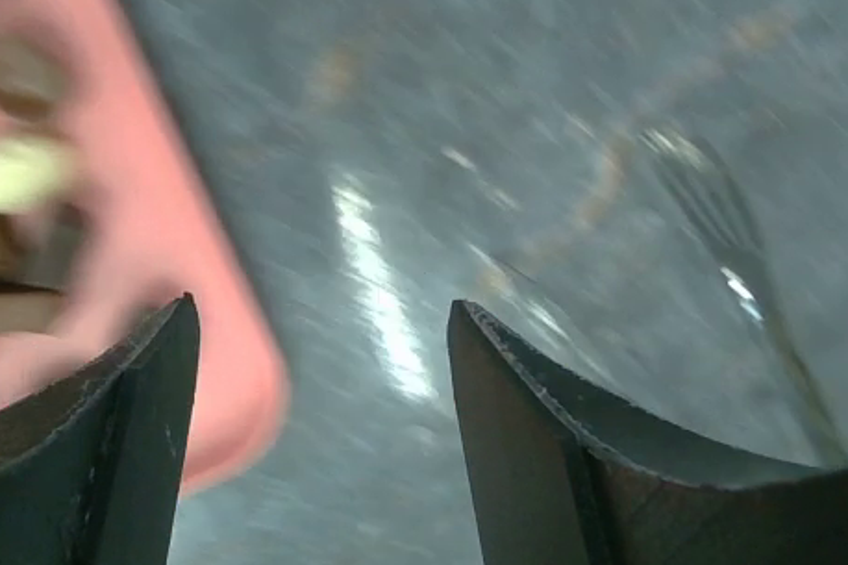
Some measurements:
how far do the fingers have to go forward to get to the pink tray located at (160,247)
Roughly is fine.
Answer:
8 centimetres
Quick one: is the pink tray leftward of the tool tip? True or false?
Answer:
True
